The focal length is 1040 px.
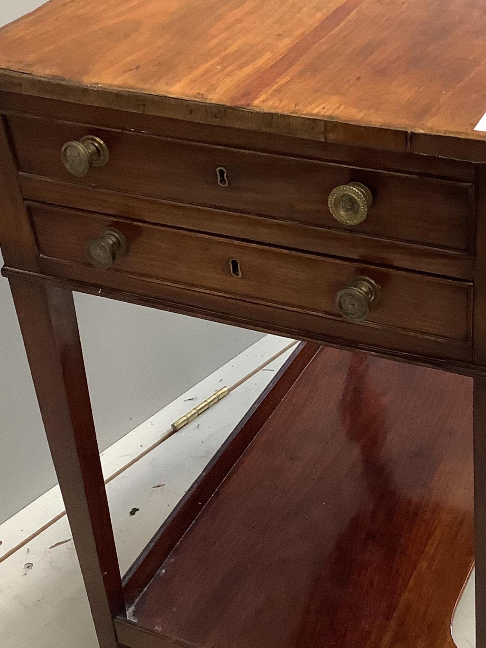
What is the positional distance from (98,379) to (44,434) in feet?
0.40

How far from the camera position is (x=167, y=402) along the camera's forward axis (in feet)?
6.05

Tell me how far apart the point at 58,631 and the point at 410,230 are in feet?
3.19

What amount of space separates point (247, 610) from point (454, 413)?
48cm

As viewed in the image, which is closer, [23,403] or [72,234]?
[72,234]

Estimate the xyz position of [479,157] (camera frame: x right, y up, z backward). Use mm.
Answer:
(157, 111, -677)

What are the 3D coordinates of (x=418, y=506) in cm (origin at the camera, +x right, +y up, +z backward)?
(23, -24, -137)

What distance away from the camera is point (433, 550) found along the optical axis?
1302 mm

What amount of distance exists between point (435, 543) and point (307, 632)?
22 centimetres

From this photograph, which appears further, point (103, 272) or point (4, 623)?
point (4, 623)

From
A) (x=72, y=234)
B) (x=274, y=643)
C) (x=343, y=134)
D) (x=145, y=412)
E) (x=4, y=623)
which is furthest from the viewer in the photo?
(x=145, y=412)

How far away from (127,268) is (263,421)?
67 cm

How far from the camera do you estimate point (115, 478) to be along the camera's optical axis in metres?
1.72

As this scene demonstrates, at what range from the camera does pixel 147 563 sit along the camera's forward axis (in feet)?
4.21

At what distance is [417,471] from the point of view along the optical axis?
1.42 m

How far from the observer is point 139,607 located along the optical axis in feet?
4.02

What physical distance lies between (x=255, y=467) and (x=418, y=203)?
79 centimetres

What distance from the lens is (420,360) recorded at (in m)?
0.81

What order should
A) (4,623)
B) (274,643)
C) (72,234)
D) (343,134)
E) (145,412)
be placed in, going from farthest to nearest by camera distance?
(145,412)
(4,623)
(274,643)
(72,234)
(343,134)

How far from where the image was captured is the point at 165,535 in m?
1.32

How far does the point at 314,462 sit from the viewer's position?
57.6 inches

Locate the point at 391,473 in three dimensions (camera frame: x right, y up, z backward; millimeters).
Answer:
(205, -206, -1423)
